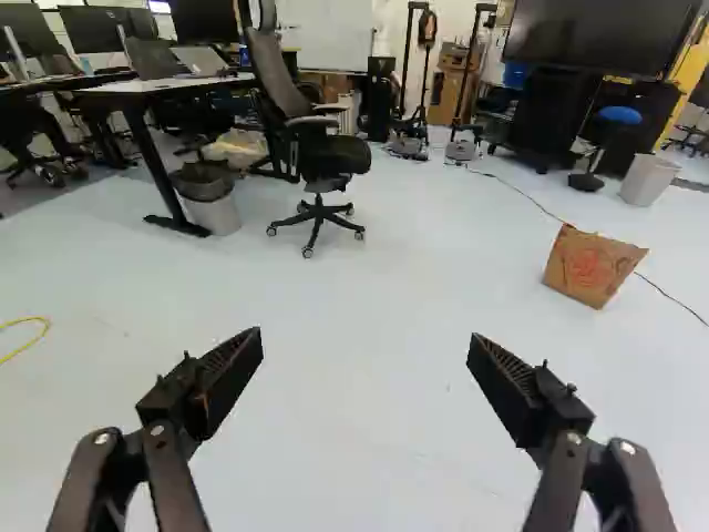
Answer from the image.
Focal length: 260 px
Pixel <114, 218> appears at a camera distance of 1.90 meters.
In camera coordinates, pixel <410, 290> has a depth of 1.42 meters.
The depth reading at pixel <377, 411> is 0.94 meters.
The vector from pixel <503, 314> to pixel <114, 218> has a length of 2.66 meters.
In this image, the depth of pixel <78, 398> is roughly 0.93 meters.
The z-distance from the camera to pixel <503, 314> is 1.32 meters.
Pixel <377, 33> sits 3.73 meters from the camera.
